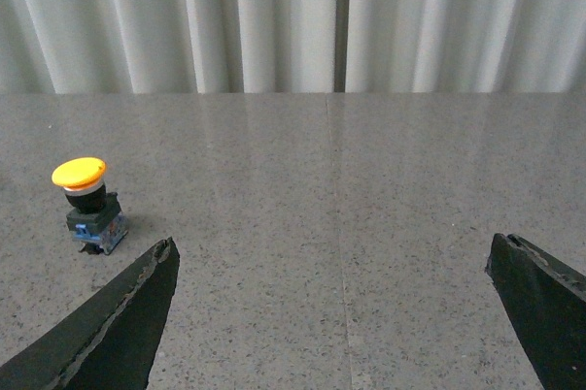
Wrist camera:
### In this image, how far are the gripper's fingertips from the yellow button (inches)?
approx 10.1 in

